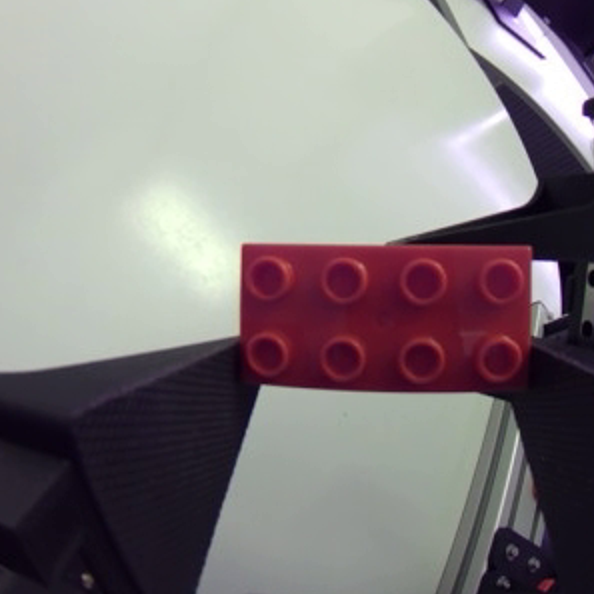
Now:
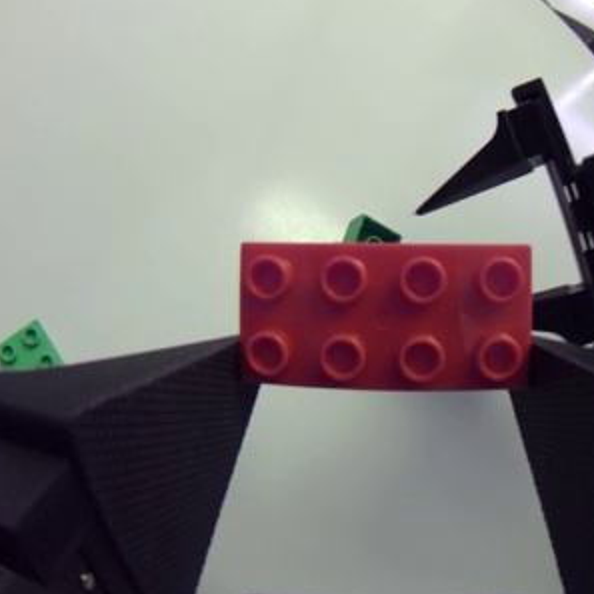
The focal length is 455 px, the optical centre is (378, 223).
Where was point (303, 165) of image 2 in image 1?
[170, 179]
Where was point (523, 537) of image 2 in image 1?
[365, 587]
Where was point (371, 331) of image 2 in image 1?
moved
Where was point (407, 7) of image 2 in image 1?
[318, 23]
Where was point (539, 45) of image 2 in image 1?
[446, 82]
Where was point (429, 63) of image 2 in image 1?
[326, 86]
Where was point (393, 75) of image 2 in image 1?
[285, 93]
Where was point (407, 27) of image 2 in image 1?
[312, 44]
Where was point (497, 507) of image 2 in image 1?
[338, 557]
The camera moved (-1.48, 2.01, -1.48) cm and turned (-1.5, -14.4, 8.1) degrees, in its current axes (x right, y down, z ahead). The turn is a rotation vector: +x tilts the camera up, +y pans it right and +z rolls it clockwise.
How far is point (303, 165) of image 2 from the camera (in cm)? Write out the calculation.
Match in image 1: (170, 179)
Lens distortion: too large to triangulate
Estimated depth ~ 32.4 cm
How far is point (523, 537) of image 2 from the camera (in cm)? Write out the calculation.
Match in image 1: (365, 587)
Lens distortion: too large to triangulate
Estimated depth ~ 24.8 cm
